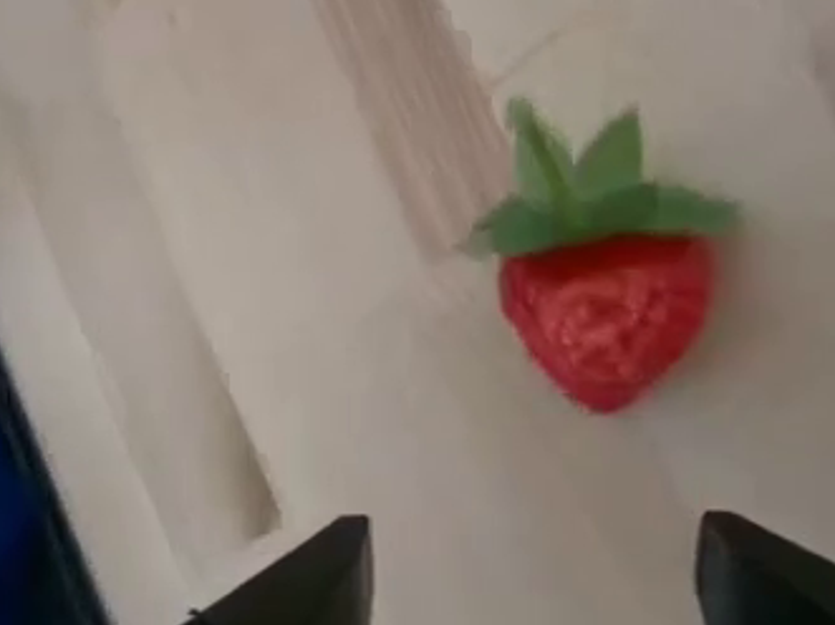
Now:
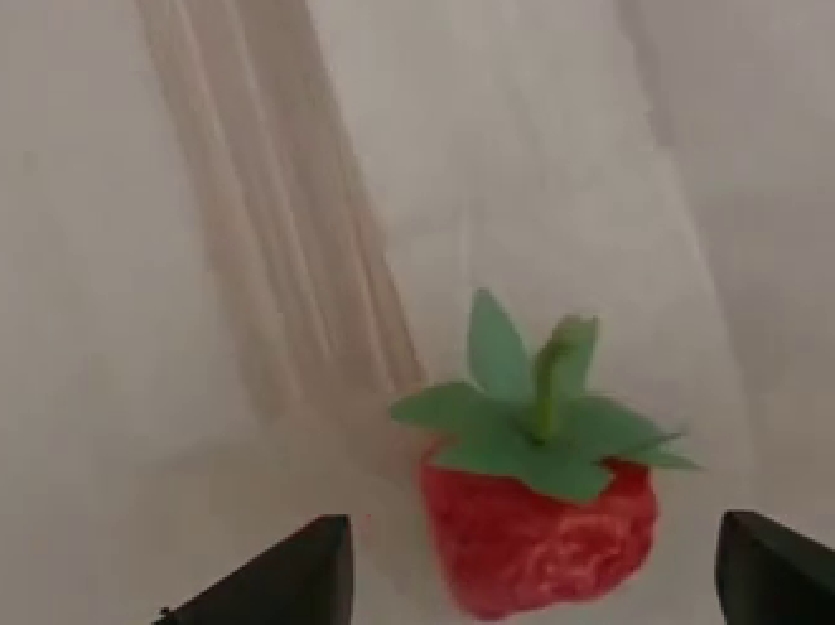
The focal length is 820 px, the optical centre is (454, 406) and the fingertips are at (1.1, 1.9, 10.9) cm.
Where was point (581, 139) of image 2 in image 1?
out of view
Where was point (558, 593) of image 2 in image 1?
[592, 364]
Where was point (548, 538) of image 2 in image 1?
[556, 311]
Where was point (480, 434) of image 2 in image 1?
[525, 237]
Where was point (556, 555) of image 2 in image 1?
[568, 328]
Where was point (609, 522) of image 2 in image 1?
[619, 293]
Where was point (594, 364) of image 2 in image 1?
[645, 154]
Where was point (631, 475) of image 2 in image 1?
[643, 246]
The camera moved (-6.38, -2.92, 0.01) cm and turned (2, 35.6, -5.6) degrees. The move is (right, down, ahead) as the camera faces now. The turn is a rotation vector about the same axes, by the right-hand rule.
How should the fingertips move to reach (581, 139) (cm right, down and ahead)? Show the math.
In image 1: out of view, so can't triangulate
Estimated depth ≈ 12.1 cm
Right of the camera = (x - centre x) * depth / focal length = (581 - 454) * 12.1 / 820 = 1.9 cm
Down from the camera = (y - centre y) * depth / focal length = (139 - 406) * 12.1 / 820 = -3.9 cm
Offset = (right, down, depth) - fingertips = (1.9, -3.9, 12.1) - (1.1, 1.9, 10.9) = (0.8, -5.8, 1.2) cm
If I closed now, would that point be between the fingertips? no
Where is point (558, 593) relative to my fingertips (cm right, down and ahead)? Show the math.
In image 1: (592, 364)
Lens distortion: small
Without the rotation = (592, 364) rotated by (-2, -35.6, 5.6) degrees = (57, 379)
Disparity in x = 57 - 558 = -501 px
Pixels from centre = 57 - 454 = -397 px
Depth = (focal length * move right - pixels from centre * move ahead) / disparity = (820 * (-6.38) - (-397) * 0.01) / (-501) = (-5231.6 - (-3.97)) / (-501) = -5227.63 / (-501) = 10.4 cm
Right of the camera = (x - centre x) * depth / focal length = (558 - 454) * 10.4 / 820 = 1.3 cm
Down from the camera = (y - centre y) * depth / focal length = (593 - 406) * 10.4 / 820 = 2.4 cm
Offset = (right, down, depth) - fingertips = (1.3, 2.4, 10.4) - (1.1, 1.9, 10.9) = (0.2, 0.5, -0.5) cm
If I closed now, would that point be between the fingertips? yes
